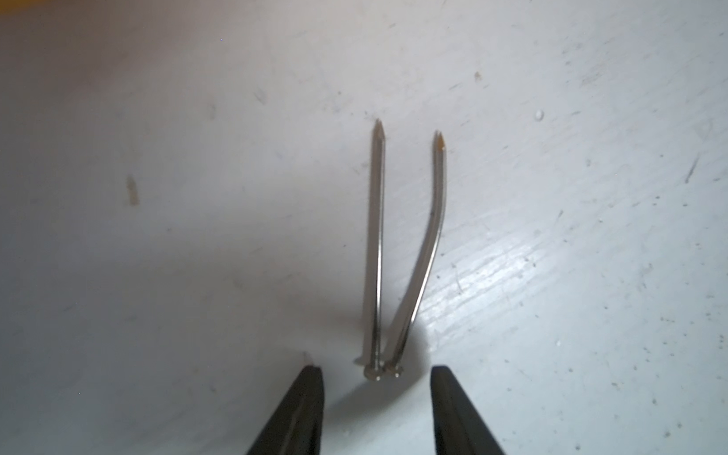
> What's the range from the camera to the flat white desktop @ (603,225)?
A) 10.4 centimetres
B) 19.1 centimetres
C) 35.1 centimetres
A
> Any idea how far the flat white desktop @ (603,225) is from the straight nail @ (377,171)?
A) 6.0 centimetres
B) 8.5 centimetres
C) 4.2 centimetres
B
> What distance is there between the point at (98,115) and the bent nail @ (430,245)?
A) 10.1 centimetres
B) 5.9 centimetres
A
> Range to the straight nail @ (377,171)?
A) 6.4 centimetres
B) 9.3 centimetres
B
